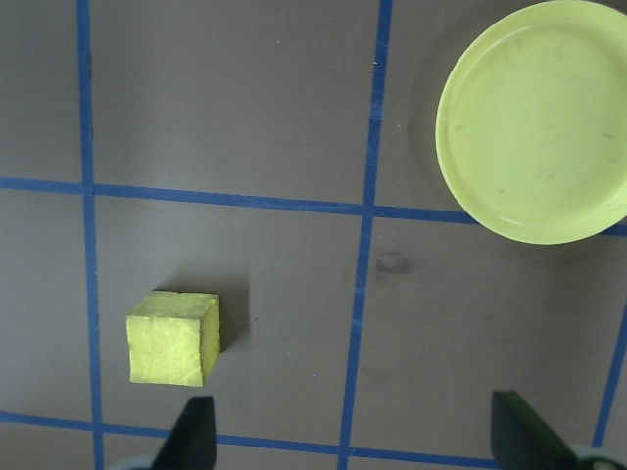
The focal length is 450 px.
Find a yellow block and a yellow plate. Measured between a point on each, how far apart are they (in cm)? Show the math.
Yellow block: at (172, 328), depth ≈ 35.6 cm
Yellow plate: at (532, 122), depth ≈ 36.4 cm
Difference across the image ≈ 33.0 cm
Depth difference = 36.4 - 35.6 = 0.8 cm
Total distance = sqrt(difference across the image^2 + depth difference^2) = sqrt(33.0^2 + 0.8^2) = 33.0 cm
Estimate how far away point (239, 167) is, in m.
0.385
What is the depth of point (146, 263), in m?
0.408
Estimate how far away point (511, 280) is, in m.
0.396
